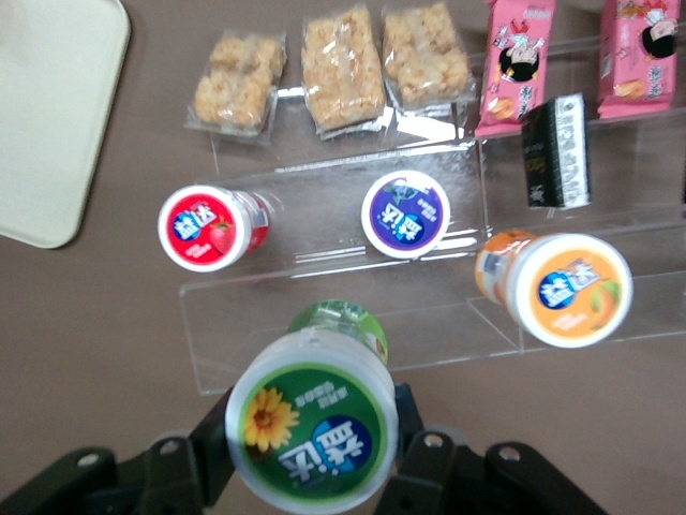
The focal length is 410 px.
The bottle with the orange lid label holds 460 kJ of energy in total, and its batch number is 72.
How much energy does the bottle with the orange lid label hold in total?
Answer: 460 kJ
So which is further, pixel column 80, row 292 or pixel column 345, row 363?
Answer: pixel column 80, row 292
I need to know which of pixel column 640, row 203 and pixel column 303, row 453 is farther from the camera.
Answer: pixel column 640, row 203
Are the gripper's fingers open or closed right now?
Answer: The gripper is partly open, with its fingers on either side of the green-labelled bottle.
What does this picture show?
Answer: It shows a black gripper at a green-labelled bottle, with a clear tray of wrapped snacks and other colourful bottles behind it.
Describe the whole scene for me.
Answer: Several small snacks and plastic bottles sit in and around a clear plastic tray on a brownish-grey surface. Three clear-wrapped crunchy-looking snacks and two pink packets are along the top, with red, purple and orange bottles and a small black box below them. A green-labelled bottle is at the bottom by the black gripper, and part of a pale flat object shows at the top left.
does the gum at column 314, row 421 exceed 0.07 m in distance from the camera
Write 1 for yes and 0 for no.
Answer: 1
